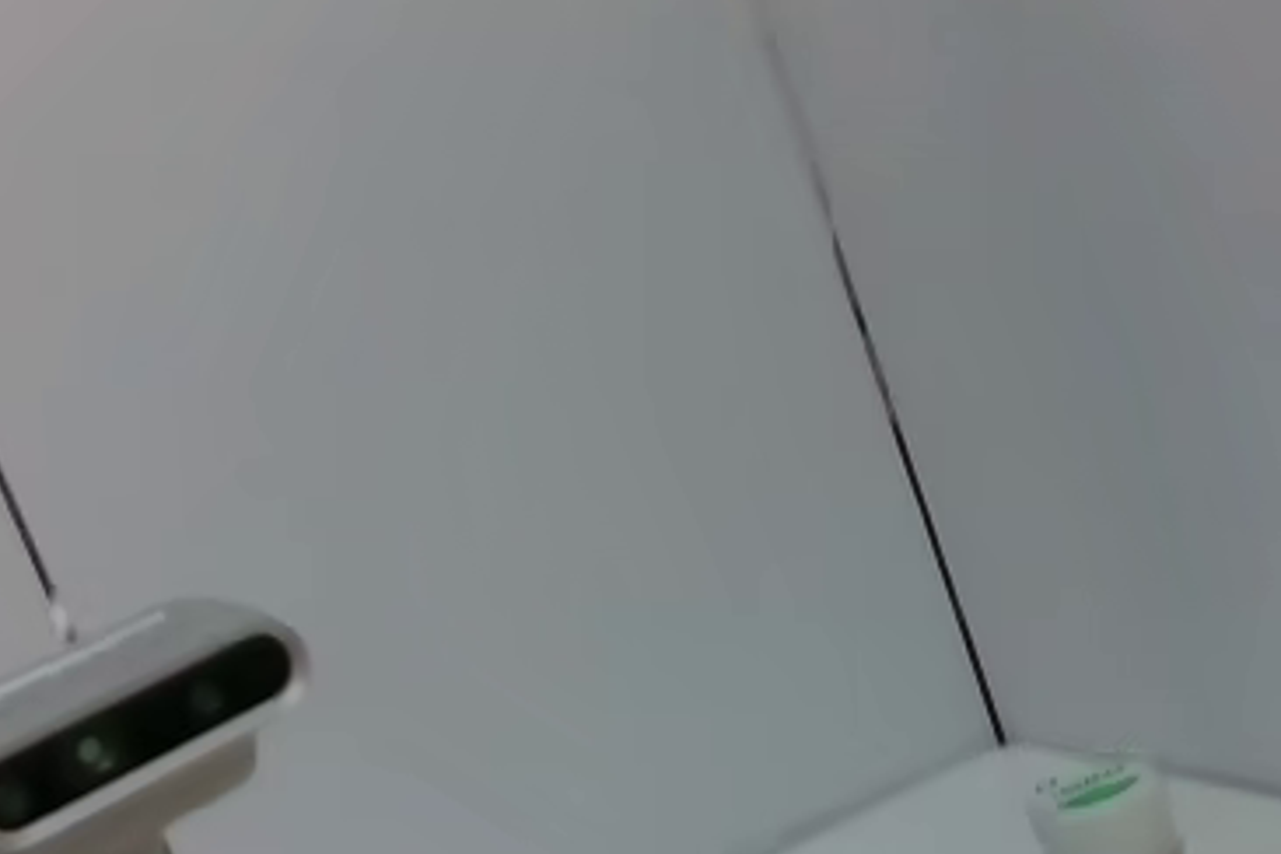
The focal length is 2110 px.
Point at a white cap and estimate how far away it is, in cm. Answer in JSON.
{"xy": [1100, 820], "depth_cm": 47.0}
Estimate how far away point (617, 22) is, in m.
0.99
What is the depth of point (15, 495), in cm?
88.8
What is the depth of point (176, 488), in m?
0.92
